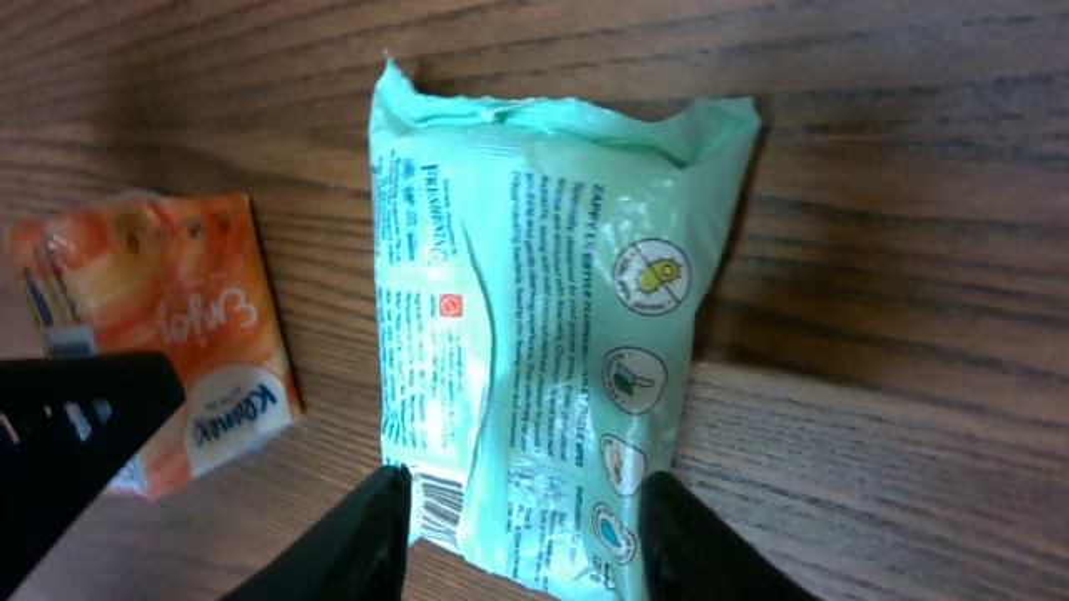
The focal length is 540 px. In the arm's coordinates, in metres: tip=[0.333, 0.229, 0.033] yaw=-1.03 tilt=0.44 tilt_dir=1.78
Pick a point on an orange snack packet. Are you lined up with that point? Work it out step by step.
Orange snack packet: at (139, 269)
Spot straight below the gripper: (566, 443)
Offset right in the picture: about -0.110 m
Offset up in the picture: about 0.028 m
Picture right, in the arm's axes = (cos(yaw), sin(yaw)) = (cos(-1.03), sin(-1.03)) = (0.515, -0.857)
Picture up, in the arm's axes = (-sin(yaw), cos(yaw)) = (0.857, 0.515)
Move = offset right * picture right + offset up * picture up = -0.110 * (0.515, -0.857) + 0.028 * (0.857, 0.515) = (-0.033, 0.109) m
Target = tip + move = (0.333, 0.229) + (-0.033, 0.109) = (0.300, 0.338) m
Length of the move = sqrt((-0.033)^2 + 0.109^2) = 0.114 m
Lined up (within 0.02 m)? 0.114 >= 0.02, so no
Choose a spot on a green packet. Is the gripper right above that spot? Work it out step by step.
Green packet: at (555, 202)
Spot straight below the gripper: (566, 443)
Offset right in the picture: about -0.002 m
Offset up in the picture: about 0.050 m
Picture right, in the arm's axes = (cos(yaw), sin(yaw)) = (cos(-1.03), sin(-1.03)) = (0.515, -0.857)
Picture up, in the arm's axes = (-sin(yaw), cos(yaw)) = (0.857, 0.515)
Move = offset right * picture right + offset up * picture up = -0.002 * (0.515, -0.857) + 0.050 * (0.857, 0.515) = (0.042, 0.027) m
Target = tip + move = (0.333, 0.229) + (0.042, 0.027) = (0.375, 0.256) m
Length of the move = sqrt(0.042^2 + 0.027^2) = 0.050 m
Lined up (within 0.02 m)? 0.050 >= 0.02, so no
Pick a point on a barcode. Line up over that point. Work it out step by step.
Barcode: at (440, 499)
Spot straight below the gripper: (566, 443)
Offset right in the picture: about -0.036 m
Offset up in the picture: about -0.029 m
Picture right, in the arm's axes = (cos(yaw), sin(yaw)) = (cos(-1.03), sin(-1.03)) = (0.515, -0.857)
Picture up, in the arm's axes = (-sin(yaw), cos(yaw)) = (0.857, 0.515)
Move = offset right * picture right + offset up * picture up = -0.036 * (0.515, -0.857) + (-0.029) * (0.857, 0.515) = (-0.043, 0.016) m
Target = tip + move = (0.333, 0.229) + (-0.043, 0.016) = (0.290, 0.245) m
Length of the move = sqrt((-0.043)^2 + 0.016^2) = 0.046 m
Lined up before the move (within 0.02 m)? 0.046 >= 0.02, so no
